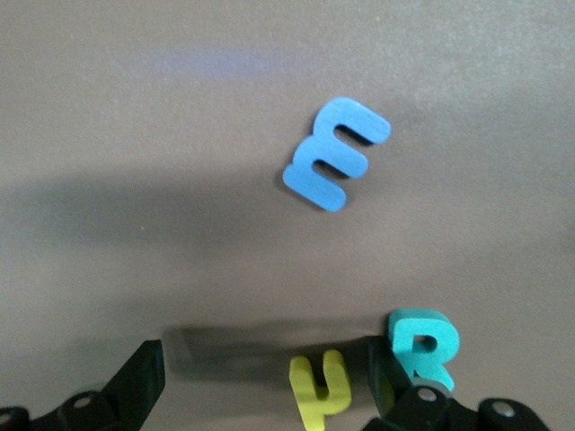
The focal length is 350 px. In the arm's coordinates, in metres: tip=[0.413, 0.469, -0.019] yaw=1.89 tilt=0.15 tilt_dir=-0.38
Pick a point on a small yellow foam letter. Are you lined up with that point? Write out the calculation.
Small yellow foam letter: at (318, 401)
Spot straight below the gripper: (266, 343)
Offset right in the image ≈ 0.025 m
Offset up in the image ≈ -0.011 m
Image right, in the arm's axes = (cos(yaw), sin(yaw)) = (cos(1.89), sin(1.89)) = (-0.314, 0.949)
Image up, in the arm's axes = (-sin(yaw), cos(yaw)) = (-0.949, -0.314)
Move = offset right × image right + offset up × image up = 0.025 × (-0.314, 0.949) + (-0.011) × (-0.949, -0.314) = (0.003, 0.027) m
New position = tip + move = (0.413, 0.469) + (0.003, 0.027) = (0.416, 0.496) m
Length of the move = √(0.003² + 0.027²) = 0.027 m
Lined up (within 0.02 m)? 0.027 ≥ 0.02, so no
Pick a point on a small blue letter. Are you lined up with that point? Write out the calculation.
Small blue letter: at (342, 111)
Spot straight below the gripper: (266, 343)
Offset right in the image ≈ 0.032 m
Offset up in the image ≈ 0.103 m
Image right, in the arm's axes = (cos(yaw), sin(yaw)) = (cos(1.89), sin(1.89)) = (-0.314, 0.949)
Image up, in the arm's axes = (-sin(yaw), cos(yaw)) = (-0.949, -0.314)
Move = offset right × image right + offset up × image up = 0.032 × (-0.314, 0.949) + 0.103 × (-0.949, -0.314) = (-0.108, -0.002) m
New position = tip + move = (0.413, 0.469) + (-0.108, -0.002) = (0.305, 0.467) m
Length of the move = √((-0.108)² + (-0.002)²) = 0.108 m
Lined up (within 0.02 m)? 0.108 ≥ 0.02, so no
